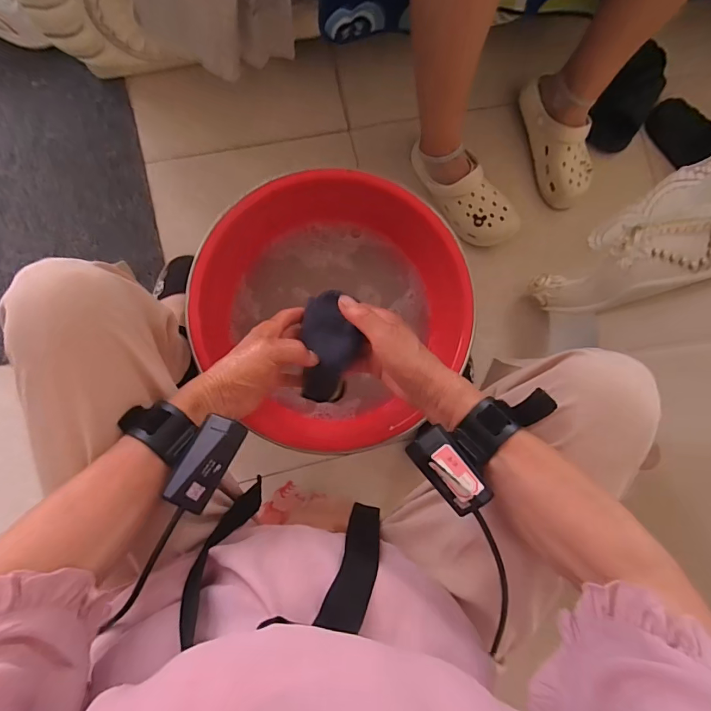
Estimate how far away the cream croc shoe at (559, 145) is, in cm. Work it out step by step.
Opposite edges: (537, 80), (566, 210)
Physical size parallel to the image plane ~ 25.8 cm
Size in pixels = sqrt((566 - 537)**2 + (210 - 80)**2) = 133 px
Focal length ~ 430 px
Distance = focal length * physical size / size in pixels = 430 * 25.8 / 133 = 83.4 cm
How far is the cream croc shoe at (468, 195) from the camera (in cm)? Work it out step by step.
Opposite edges: (418, 142), (492, 246)
Physical size parallel to the image plane ~ 23.6 cm
Size in pixels = sqrt((492 - 418)**2 + (246 - 142)**2) = 128 px
Distance = focal length * physical size / size in pixels = 430 * 23.6 / 128 = 79.3 cm
